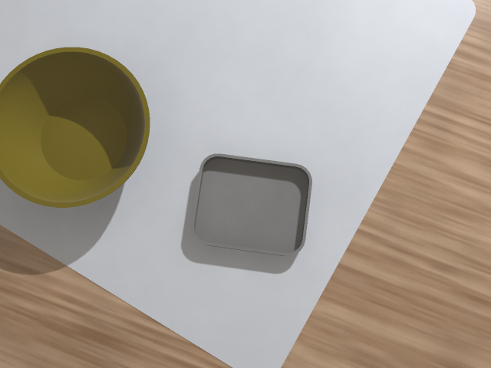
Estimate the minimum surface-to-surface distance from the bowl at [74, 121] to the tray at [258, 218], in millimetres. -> 39
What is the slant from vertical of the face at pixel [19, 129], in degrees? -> 36
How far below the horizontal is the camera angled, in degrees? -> 81
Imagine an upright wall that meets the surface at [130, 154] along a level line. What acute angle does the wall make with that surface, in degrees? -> 37
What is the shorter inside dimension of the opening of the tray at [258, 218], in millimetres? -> 59
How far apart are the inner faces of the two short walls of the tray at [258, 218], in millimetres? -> 73
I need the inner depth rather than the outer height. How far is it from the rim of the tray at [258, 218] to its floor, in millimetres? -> 8
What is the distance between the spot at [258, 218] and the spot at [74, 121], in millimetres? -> 148
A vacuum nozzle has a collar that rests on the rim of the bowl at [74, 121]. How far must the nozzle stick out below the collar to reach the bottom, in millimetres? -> 33
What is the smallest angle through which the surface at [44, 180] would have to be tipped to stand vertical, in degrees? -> 37
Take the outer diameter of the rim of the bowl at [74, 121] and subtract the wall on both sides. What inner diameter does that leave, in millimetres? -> 100
